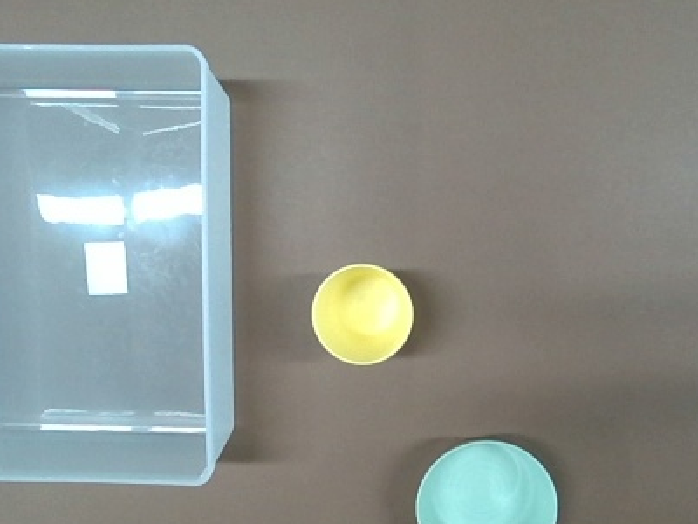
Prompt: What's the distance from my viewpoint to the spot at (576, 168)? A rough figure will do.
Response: I'd say 58 cm.

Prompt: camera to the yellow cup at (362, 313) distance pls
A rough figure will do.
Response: 59 cm or so.

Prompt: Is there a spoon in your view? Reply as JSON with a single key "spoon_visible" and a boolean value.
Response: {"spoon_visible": false}

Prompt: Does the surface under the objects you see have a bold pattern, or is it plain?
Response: Plain, with no bold pattern

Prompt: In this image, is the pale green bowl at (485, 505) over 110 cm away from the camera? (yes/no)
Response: No

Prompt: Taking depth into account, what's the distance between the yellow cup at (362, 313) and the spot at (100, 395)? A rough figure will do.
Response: Estimated: 25 cm.

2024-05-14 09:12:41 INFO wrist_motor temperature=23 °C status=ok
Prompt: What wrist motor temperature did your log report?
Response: 23 °C

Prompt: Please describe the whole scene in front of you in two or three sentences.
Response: I'm looking down at a brown surface with a clear plastic bin on the left, partly out of view. A small round yellow cup sits near the middle, and a pale green bowl is cut off by the bottom edge. Bright lights are reflected in the bin.

